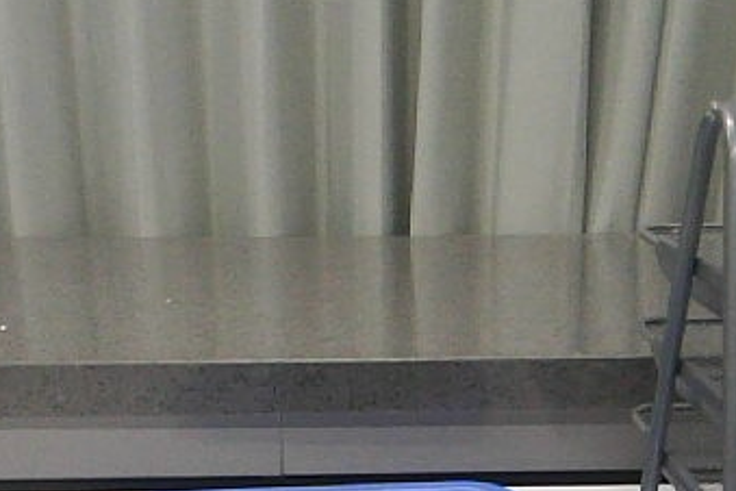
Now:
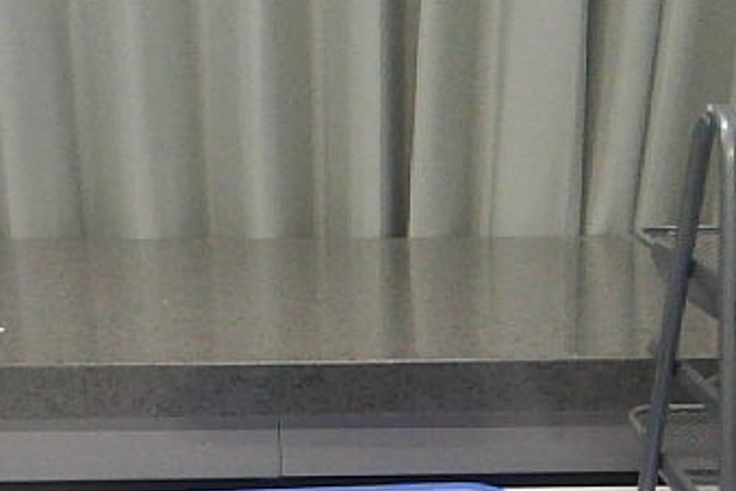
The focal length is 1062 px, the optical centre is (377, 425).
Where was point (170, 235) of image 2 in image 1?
[172, 233]
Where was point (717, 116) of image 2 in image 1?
[722, 113]
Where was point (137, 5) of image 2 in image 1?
[139, 3]
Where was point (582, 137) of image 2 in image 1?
[585, 136]
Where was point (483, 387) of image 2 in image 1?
[485, 386]
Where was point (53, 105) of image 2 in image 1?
[55, 103]
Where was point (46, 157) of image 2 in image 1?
[48, 155]
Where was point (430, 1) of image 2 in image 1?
out of view
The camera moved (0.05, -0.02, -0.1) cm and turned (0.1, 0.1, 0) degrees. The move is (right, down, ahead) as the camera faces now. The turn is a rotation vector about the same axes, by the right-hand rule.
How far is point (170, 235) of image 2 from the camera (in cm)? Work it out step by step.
Match in image 1: (172, 233)
Lens distortion: small
Without the rotation = (172, 233) rotated by (-0.1, -0.1, 0) degrees = (170, 235)
Parallax in x = 170 - 170 = 0 px, too small to triangulate
Depth by eye ≈ 132.1 cm
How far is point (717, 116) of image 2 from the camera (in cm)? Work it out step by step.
Match in image 1: (722, 113)
Lens distortion: small
Without the rotation = (722, 113) rotated by (-0.1, -0.1, 0) degrees = (720, 115)
Parallax in x = 720 - 717 = 3 px, too small to triangulate
Depth by eye ≈ 46.7 cm
